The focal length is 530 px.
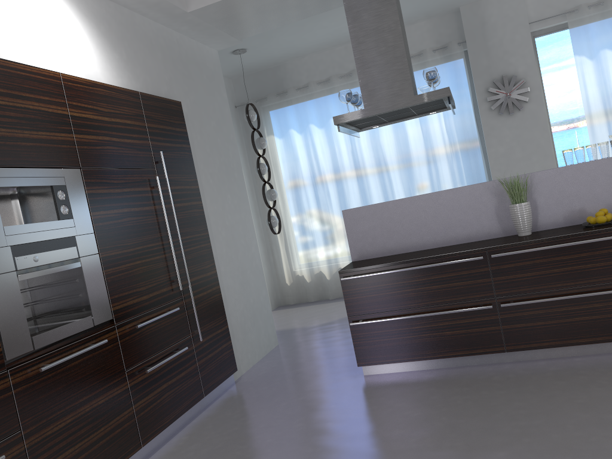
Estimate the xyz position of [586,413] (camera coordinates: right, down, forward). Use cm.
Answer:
(150, 99, 284)

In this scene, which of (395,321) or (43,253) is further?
(395,321)

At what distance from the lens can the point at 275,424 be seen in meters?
3.55

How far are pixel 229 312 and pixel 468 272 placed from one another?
219cm

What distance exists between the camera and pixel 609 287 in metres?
3.52

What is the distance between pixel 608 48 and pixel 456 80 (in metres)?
1.76

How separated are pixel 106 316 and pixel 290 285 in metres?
4.73

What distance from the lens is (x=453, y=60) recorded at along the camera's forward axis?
6.86 metres

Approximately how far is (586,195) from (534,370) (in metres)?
1.36

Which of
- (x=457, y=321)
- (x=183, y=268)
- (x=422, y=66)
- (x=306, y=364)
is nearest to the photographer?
(x=457, y=321)

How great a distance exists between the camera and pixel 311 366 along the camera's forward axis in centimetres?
471

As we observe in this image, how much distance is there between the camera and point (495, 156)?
22.2ft

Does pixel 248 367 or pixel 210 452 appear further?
pixel 248 367

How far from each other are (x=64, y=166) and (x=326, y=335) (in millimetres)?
3384

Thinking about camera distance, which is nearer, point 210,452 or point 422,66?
point 210,452

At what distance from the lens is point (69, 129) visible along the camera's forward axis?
3.25 meters

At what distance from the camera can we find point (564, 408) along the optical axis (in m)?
2.95

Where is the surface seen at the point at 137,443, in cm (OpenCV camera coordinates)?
(-105, 134, 332)

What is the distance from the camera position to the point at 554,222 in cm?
401

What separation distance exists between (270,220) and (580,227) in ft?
12.3

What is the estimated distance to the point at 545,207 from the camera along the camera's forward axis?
4.02 m

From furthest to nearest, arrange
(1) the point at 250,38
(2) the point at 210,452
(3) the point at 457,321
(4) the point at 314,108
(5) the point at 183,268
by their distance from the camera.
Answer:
1. (4) the point at 314,108
2. (1) the point at 250,38
3. (5) the point at 183,268
4. (3) the point at 457,321
5. (2) the point at 210,452

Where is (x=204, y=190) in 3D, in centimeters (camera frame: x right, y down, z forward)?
(-92, -36, 482)
